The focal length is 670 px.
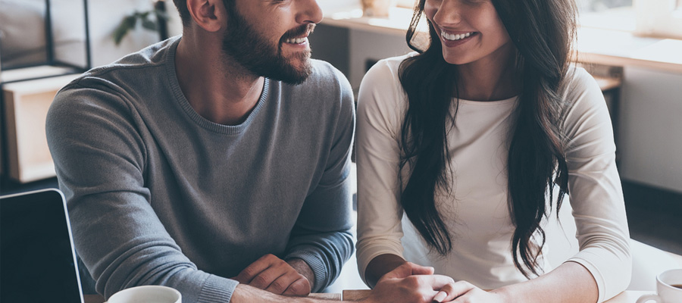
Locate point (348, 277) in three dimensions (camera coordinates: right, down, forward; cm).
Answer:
(2, 29, 156)

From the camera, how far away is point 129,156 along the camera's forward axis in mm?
1104

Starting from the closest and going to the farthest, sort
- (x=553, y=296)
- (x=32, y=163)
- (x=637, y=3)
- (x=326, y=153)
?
1. (x=553, y=296)
2. (x=326, y=153)
3. (x=637, y=3)
4. (x=32, y=163)

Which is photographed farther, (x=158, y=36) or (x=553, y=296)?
(x=158, y=36)

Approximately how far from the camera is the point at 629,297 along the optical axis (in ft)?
3.64

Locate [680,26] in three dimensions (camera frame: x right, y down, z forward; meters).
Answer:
(1.46, -0.54, 2.89)

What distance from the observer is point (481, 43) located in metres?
1.31

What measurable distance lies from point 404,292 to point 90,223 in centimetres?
49

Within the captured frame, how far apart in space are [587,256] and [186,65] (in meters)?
0.80

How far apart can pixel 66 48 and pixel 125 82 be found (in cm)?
285

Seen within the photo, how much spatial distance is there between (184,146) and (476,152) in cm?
58

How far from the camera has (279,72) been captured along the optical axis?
4.07 ft

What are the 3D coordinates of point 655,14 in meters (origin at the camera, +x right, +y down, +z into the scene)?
(1.37, -0.60, 2.95)

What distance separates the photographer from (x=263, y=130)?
4.21 feet

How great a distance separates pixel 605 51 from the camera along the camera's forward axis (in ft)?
8.55

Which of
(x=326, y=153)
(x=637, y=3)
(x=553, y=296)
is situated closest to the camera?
(x=553, y=296)

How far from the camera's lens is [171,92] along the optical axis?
1.20 metres

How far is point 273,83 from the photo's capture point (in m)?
1.32

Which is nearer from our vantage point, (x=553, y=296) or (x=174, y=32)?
(x=553, y=296)

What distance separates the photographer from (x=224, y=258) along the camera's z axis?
4.22 ft

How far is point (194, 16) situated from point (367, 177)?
1.47 ft

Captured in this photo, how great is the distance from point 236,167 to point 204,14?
0.28 meters

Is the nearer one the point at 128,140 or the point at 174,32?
the point at 128,140
